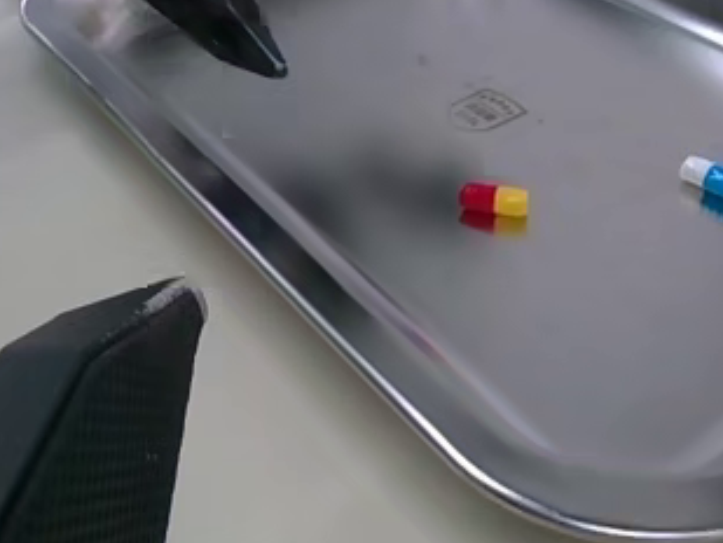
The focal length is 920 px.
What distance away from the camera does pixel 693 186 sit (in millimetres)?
241

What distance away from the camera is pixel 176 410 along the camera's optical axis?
9.6 centimetres

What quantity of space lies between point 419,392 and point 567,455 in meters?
0.036

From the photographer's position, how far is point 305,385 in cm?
20.4

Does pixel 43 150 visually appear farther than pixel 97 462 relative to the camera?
Yes

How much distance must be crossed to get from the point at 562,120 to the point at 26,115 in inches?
6.90

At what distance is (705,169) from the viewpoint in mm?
235

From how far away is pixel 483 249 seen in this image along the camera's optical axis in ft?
0.758

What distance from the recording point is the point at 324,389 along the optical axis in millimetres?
202

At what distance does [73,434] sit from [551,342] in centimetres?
14.8

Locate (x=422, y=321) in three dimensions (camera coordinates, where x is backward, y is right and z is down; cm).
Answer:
(-21.4, 1.4, 1.2)

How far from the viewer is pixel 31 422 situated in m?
0.069

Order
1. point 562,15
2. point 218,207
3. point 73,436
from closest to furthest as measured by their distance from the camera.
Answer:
point 73,436 < point 218,207 < point 562,15

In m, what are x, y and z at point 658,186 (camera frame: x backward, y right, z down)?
(-0.243, 0.081, -0.023)

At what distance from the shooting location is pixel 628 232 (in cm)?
22.9

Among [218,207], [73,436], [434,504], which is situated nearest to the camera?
[73,436]

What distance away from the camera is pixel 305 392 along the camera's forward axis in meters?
0.202

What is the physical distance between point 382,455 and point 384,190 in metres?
0.091

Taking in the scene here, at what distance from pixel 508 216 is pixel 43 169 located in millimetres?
143

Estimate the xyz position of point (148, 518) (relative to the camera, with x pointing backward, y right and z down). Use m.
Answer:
(-0.086, -0.019, 0.023)

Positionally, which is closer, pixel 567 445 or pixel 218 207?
pixel 567 445

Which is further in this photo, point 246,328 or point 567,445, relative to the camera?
point 246,328

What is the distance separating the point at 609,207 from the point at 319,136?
9.1 cm
